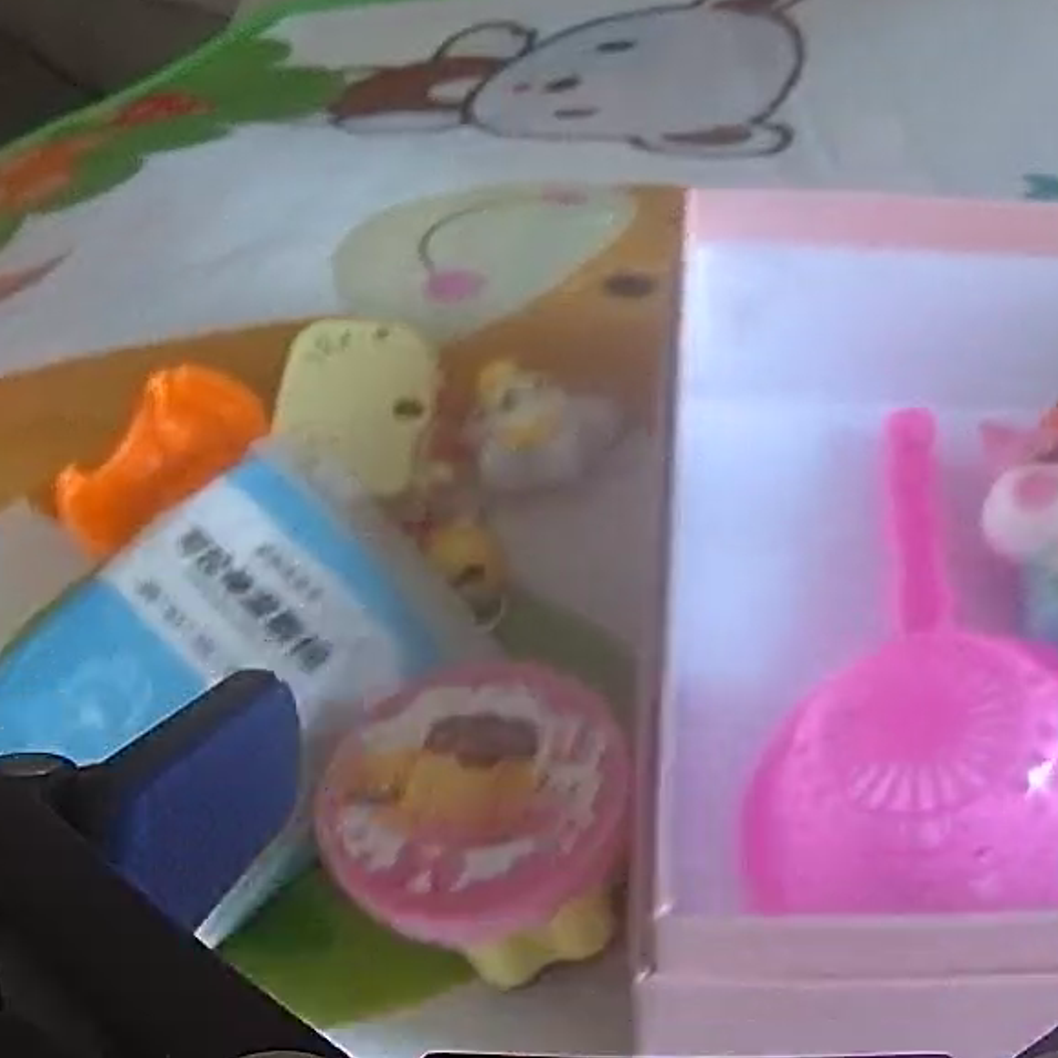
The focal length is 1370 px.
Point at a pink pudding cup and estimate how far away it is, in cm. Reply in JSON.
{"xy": [477, 797], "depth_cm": 22.2}
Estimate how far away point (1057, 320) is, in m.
0.35
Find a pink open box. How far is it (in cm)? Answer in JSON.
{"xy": [1044, 231], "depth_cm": 33.5}
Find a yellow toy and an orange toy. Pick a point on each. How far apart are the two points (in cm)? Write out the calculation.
Yellow toy: pixel (359, 395), depth ≈ 33.0 cm
Orange toy: pixel (167, 441), depth ≈ 31.8 cm
Offset in the image plane ≈ 4.8 cm
Depth offset = 33.0 − 31.8 = 1.2 cm
Total distance = √(offset in the image plane² + depth offset²) = √(4.8² + 1.2²) = 4.9 cm
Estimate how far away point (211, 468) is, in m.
0.32
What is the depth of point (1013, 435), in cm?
34.9
